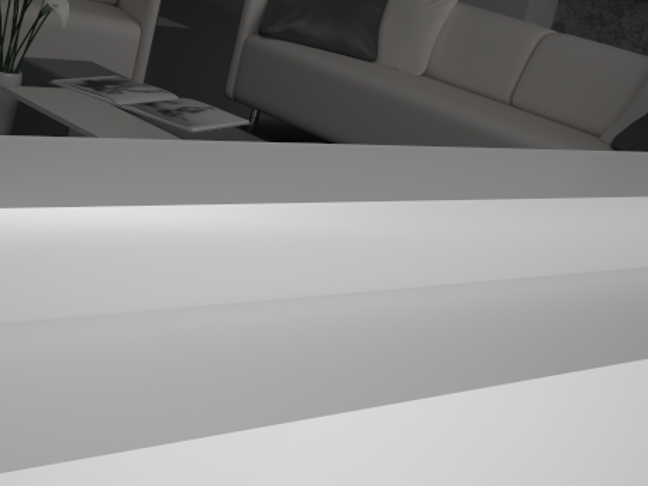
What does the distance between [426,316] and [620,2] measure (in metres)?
6.88

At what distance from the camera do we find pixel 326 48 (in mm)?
5487

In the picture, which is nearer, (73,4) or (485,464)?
(485,464)

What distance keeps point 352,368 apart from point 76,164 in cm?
19

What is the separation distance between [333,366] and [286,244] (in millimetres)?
95

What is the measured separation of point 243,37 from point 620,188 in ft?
15.2

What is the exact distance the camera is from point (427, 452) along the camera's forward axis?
150 cm

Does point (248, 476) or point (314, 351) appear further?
point (248, 476)

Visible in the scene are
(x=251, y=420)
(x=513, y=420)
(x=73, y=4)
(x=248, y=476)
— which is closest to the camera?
(x=251, y=420)

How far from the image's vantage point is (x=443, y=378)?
681 millimetres

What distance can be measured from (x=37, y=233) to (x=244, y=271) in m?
0.15

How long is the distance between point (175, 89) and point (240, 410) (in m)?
5.35

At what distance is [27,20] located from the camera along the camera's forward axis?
4.80 metres

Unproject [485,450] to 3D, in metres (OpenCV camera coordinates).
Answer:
(0.19, 0.25, 1.58)

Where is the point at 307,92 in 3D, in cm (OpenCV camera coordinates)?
(-7, -64, 526)

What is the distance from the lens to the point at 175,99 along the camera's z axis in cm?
396

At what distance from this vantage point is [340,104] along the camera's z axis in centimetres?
514

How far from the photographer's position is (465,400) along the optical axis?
59.5 inches

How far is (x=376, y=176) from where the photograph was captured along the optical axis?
2.72 ft

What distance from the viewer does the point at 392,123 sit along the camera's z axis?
4962 millimetres

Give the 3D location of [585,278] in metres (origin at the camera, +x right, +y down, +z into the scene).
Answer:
(0.19, 0.02, 0.95)

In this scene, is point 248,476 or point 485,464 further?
point 485,464

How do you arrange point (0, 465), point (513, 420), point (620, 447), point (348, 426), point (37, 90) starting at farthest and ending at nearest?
point (37, 90) → point (620, 447) → point (513, 420) → point (348, 426) → point (0, 465)
